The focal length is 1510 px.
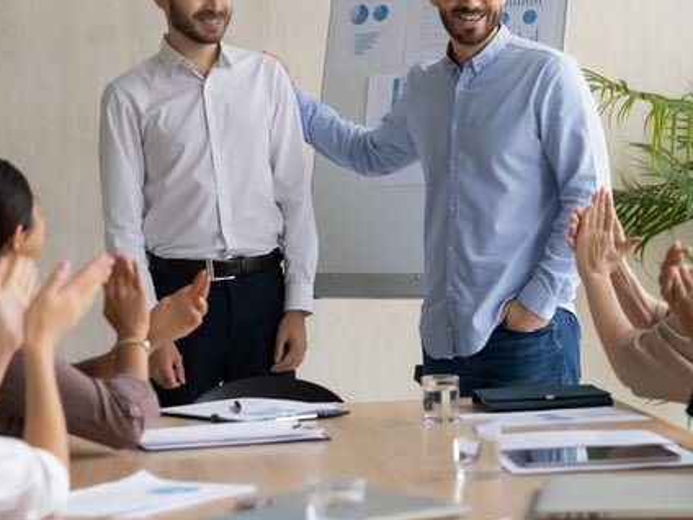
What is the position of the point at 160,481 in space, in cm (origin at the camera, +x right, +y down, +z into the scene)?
(-30, 36, 248)

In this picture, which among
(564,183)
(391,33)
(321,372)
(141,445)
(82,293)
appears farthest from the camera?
(321,372)

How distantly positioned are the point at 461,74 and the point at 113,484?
208 centimetres

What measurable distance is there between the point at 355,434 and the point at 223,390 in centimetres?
84

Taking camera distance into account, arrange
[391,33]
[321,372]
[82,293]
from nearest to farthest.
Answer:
[82,293]
[391,33]
[321,372]

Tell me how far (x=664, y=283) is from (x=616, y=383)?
11.5 ft

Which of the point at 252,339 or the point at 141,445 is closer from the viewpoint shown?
the point at 141,445

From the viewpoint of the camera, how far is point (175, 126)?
14.7ft

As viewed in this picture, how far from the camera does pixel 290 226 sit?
4.59 meters

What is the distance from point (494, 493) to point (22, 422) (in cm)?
97

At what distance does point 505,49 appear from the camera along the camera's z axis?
167 inches

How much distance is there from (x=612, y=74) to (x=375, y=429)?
3170mm

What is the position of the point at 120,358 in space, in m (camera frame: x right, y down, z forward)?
(-0.44, 0.19, 2.99)

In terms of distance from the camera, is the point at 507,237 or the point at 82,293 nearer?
the point at 82,293

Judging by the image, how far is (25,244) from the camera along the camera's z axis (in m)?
2.80

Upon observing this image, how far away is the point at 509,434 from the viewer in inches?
112

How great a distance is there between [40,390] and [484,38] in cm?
223

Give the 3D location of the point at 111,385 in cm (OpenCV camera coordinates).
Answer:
(-44, 23, 284)

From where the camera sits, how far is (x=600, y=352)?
603cm

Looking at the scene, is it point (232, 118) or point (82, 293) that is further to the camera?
point (232, 118)

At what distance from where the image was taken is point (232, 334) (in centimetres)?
441

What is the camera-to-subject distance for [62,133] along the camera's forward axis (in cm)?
579

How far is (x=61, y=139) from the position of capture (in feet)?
19.0
